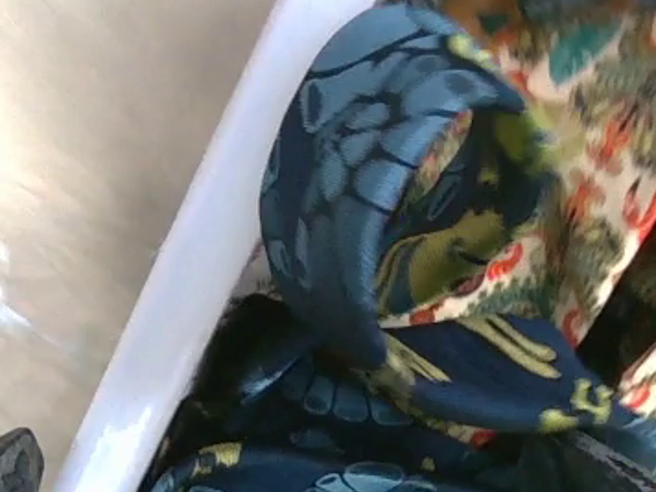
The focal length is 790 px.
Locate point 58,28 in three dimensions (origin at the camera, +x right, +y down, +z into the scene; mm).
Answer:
(-70, -56, 210)

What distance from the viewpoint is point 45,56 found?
0.211 metres

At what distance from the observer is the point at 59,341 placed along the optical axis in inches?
9.27

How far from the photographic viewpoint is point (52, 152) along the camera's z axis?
21.9cm

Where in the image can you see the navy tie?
(374, 139)

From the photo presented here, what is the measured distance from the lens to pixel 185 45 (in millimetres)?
221

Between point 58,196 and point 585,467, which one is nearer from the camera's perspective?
point 585,467

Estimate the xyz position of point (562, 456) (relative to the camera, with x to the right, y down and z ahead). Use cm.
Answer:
(3.9, 3.5, 12.8)

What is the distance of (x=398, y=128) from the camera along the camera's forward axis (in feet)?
0.412

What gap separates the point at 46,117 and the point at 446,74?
0.128 m

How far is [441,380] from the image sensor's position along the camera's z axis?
0.135 m

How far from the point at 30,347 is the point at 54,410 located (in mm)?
22

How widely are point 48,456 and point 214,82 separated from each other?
0.126m

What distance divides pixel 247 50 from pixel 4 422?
0.132 m

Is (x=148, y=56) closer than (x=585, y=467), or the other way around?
(x=585, y=467)

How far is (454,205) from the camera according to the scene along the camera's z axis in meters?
0.143

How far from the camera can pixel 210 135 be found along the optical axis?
0.231 metres
